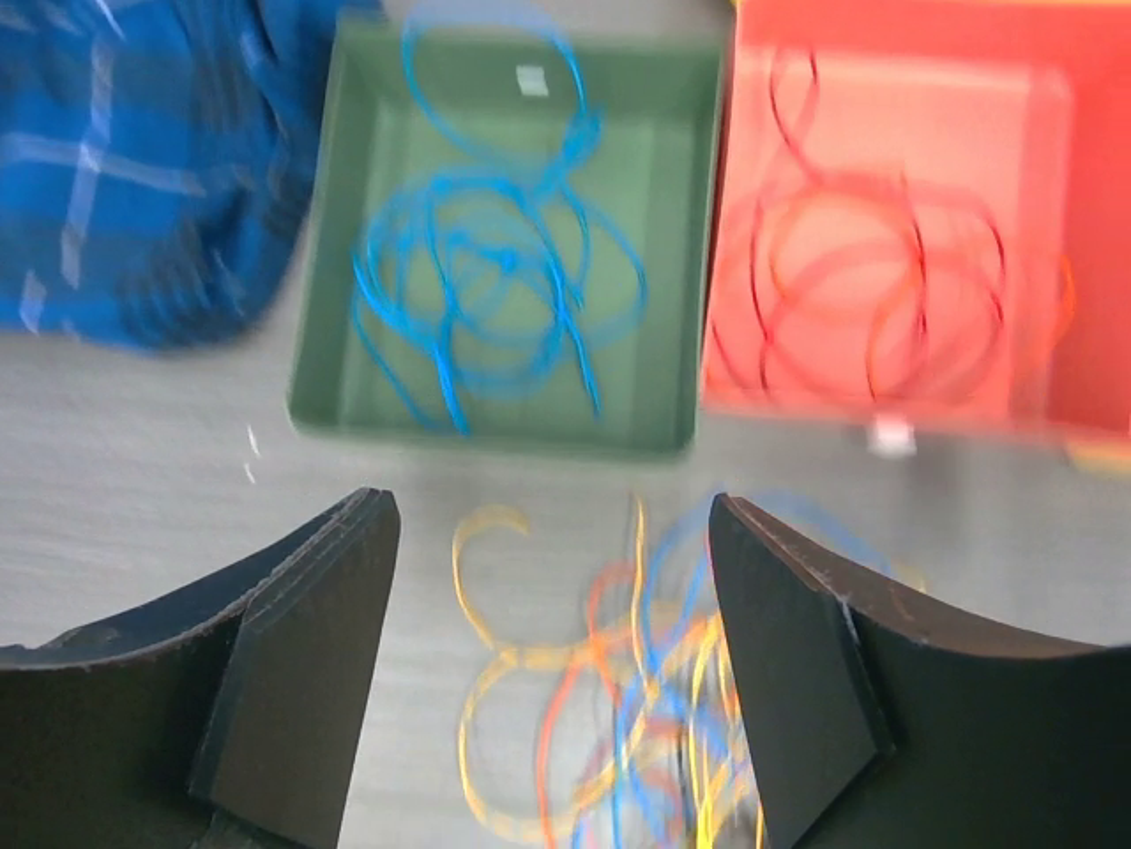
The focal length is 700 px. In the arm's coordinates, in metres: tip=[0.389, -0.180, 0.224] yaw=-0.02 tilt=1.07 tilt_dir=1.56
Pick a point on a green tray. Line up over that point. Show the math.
Green tray: pixel (649, 175)
Where the gripper would land: (562, 541)
Offset right in the picture ≈ 0.047 m
Offset up in the picture ≈ 0.195 m
Picture right, in the arm's axes = (cos(yaw), sin(yaw)) = (cos(-0.02), sin(-0.02)) = (1.000, -0.020)
Picture up, in the arm's axes = (-sin(yaw), cos(yaw)) = (0.020, 1.000)
Move = offset right × picture right + offset up × picture up = 0.047 × (1.000, -0.020) + 0.195 × (0.020, 1.000) = (0.051, 0.194) m
Goal = tip + move = (0.389, -0.180) + (0.051, 0.194) = (0.440, 0.014) m
Length of the move = √(0.051² + 0.194²) = 0.201 m
Lined up before the move (within 0.02 m)? 0.201 ≥ 0.02, so no
